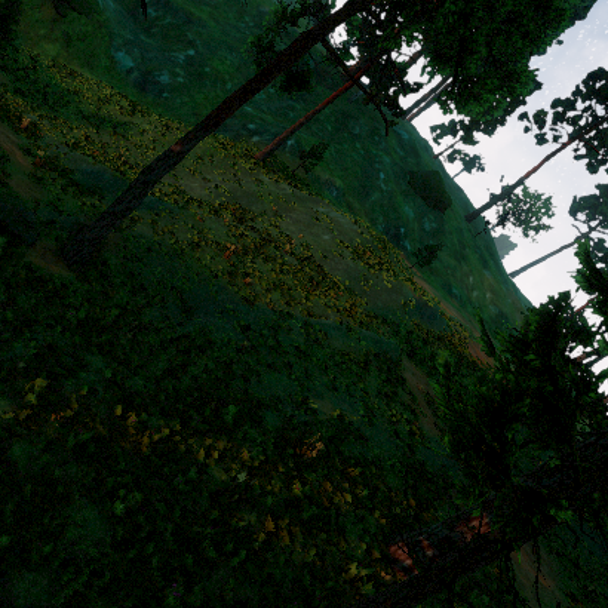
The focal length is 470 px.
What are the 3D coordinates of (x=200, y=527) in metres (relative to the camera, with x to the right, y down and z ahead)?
(-1.97, 4.11, 9.05)

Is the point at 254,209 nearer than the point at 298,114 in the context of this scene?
Yes

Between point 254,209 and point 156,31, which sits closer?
point 254,209

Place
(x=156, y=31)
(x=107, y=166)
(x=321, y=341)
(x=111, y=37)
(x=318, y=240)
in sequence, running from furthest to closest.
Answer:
(x=156, y=31)
(x=111, y=37)
(x=318, y=240)
(x=107, y=166)
(x=321, y=341)

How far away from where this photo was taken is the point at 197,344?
49.1ft

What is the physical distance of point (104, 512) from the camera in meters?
8.11

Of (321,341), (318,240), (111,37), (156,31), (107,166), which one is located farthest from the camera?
(156,31)

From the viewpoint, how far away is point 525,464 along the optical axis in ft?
80.7

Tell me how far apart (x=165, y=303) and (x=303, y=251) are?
457 inches

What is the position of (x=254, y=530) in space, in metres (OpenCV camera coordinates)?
(-1.06, 4.47, 9.87)

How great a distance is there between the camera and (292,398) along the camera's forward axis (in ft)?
51.5

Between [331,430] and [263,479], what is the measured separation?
4663 millimetres

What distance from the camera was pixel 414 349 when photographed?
85.7 feet

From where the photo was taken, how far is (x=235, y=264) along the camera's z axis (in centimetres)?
2003

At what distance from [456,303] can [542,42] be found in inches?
1557

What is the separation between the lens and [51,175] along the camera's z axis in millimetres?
17950

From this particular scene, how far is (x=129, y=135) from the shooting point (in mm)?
28913

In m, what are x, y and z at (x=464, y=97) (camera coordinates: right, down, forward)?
(3.92, -5.16, 11.93)

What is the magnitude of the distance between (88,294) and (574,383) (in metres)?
12.4

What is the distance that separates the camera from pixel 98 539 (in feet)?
25.5

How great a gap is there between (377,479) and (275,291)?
8816 millimetres

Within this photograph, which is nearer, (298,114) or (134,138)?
(134,138)

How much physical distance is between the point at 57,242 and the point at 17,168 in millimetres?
4957
